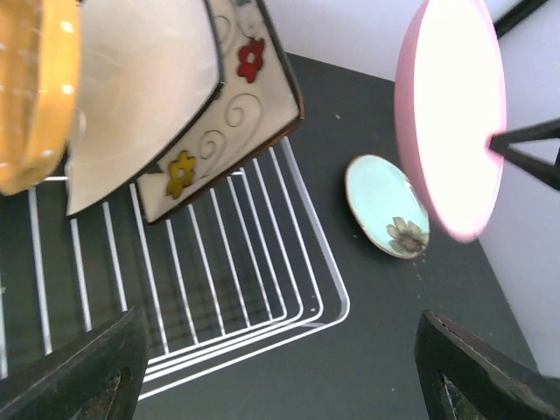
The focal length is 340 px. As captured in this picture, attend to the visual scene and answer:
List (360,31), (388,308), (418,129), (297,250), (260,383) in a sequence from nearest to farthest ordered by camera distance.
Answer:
(418,129), (260,383), (297,250), (388,308), (360,31)

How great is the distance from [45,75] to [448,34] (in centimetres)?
31.9

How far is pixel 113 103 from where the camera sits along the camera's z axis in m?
0.311

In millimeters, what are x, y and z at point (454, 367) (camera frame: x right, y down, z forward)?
(38, 34, 74)

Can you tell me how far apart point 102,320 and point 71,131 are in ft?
0.638

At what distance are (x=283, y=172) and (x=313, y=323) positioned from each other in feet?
0.735

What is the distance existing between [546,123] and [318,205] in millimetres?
301

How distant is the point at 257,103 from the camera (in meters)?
0.287

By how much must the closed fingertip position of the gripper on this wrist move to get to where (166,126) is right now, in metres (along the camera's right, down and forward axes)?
(-0.087, -0.098, 0.162)

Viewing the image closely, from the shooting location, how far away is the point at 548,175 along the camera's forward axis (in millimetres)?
318

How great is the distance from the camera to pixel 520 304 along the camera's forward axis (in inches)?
29.62

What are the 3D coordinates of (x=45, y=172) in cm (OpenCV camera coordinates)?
(-17.8, -3.0, 25.7)

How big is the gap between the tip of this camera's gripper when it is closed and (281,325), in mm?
339

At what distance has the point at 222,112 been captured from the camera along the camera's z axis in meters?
0.313

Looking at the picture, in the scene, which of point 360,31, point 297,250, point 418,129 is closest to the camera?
point 418,129

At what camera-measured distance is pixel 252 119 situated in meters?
0.288

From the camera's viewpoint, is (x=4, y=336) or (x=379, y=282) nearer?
(x=4, y=336)

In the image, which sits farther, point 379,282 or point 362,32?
point 362,32

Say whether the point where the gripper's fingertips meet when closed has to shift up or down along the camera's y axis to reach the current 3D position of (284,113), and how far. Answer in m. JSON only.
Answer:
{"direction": "up", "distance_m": 0.109}

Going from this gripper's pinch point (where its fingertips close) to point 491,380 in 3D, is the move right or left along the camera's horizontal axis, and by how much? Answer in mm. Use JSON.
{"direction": "right", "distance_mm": 38}

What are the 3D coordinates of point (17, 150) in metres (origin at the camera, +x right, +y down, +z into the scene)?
(-0.240, -0.057, 0.309)

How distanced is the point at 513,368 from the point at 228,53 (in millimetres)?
320

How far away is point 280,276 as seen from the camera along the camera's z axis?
17.69 inches

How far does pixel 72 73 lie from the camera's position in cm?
22.6

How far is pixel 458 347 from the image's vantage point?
0.072m

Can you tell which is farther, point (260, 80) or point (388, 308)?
point (388, 308)

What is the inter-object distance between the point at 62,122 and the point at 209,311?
9.35 inches
